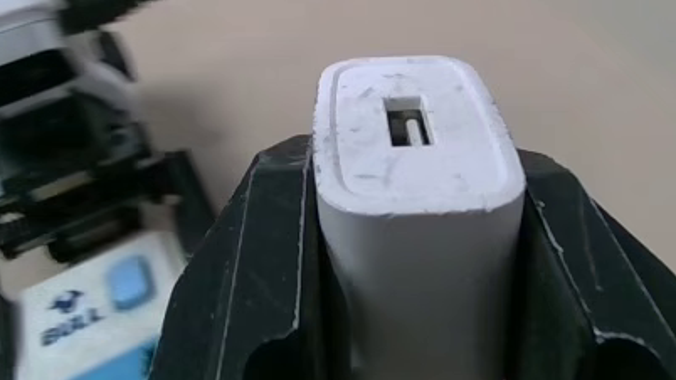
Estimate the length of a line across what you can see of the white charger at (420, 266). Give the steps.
Physical size ≈ 1.8 cm
Edge pixels: (335, 266), (510, 266)
Size in the image = 510 - 335 = 175 px
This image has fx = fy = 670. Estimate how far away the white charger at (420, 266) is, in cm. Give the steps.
Distance = focal length × physical size / size in the image = 670 × 1.8 / 175 = 6.9 cm
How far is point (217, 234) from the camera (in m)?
0.068
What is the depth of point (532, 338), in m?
0.069
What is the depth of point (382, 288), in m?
0.069
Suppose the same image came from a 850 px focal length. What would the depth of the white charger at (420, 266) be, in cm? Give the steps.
Distance = focal length × physical size / size in the image = 850 × 1.8 / 175 = 8.7 cm
